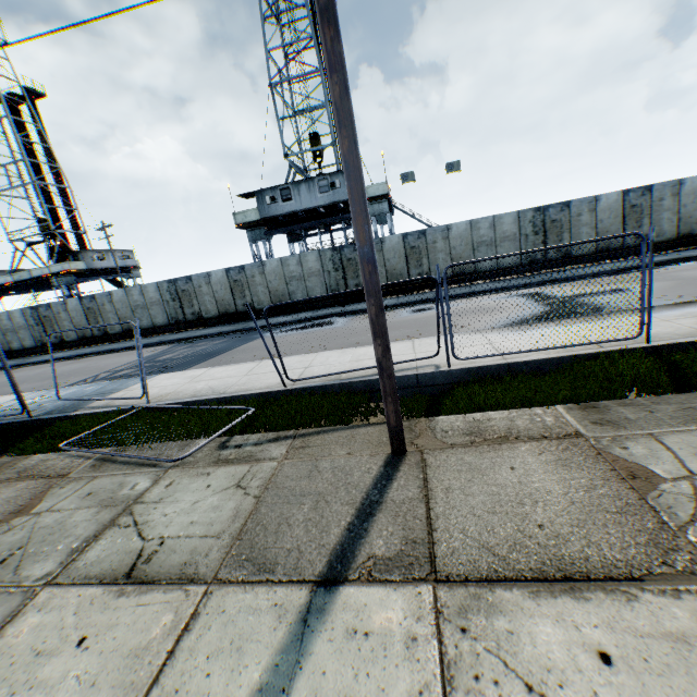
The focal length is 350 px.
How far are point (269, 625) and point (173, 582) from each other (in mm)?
1207

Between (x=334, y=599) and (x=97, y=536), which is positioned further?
(x=97, y=536)

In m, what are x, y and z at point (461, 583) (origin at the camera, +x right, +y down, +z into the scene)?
(0.91, 1.90, 2.81)

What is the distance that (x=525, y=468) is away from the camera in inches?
157

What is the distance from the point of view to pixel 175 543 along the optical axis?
152 inches

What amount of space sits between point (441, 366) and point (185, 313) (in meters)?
20.0

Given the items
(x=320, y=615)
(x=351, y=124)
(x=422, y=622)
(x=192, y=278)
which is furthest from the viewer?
(x=192, y=278)

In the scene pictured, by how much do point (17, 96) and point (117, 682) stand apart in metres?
52.6

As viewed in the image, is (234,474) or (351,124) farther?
(234,474)

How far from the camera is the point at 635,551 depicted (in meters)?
2.80

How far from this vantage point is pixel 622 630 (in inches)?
90.6

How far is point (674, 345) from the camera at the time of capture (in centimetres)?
666

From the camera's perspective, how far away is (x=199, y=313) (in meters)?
22.8

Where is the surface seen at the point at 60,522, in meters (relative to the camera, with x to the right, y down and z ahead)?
(-3.85, 2.32, 4.65)

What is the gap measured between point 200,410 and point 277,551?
17.5 feet

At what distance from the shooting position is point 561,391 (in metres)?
5.66

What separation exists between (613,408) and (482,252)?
52.7 ft

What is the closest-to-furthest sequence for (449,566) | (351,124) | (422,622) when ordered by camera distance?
(422,622) < (449,566) < (351,124)

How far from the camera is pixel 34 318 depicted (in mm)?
24812

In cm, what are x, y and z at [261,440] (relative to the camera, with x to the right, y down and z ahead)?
(-146, 155, 587)

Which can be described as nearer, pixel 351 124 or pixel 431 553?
pixel 431 553

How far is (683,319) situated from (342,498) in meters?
8.74

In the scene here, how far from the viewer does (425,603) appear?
271 centimetres
